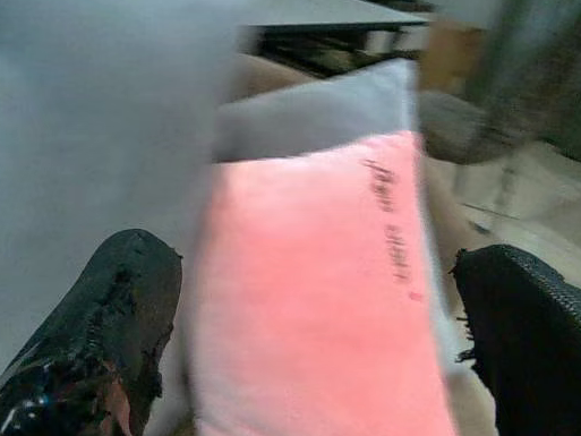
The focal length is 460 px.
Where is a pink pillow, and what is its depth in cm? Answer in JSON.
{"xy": [329, 288], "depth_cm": 42.1}
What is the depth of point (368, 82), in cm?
58.1
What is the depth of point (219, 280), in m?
0.43
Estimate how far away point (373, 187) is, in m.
0.46
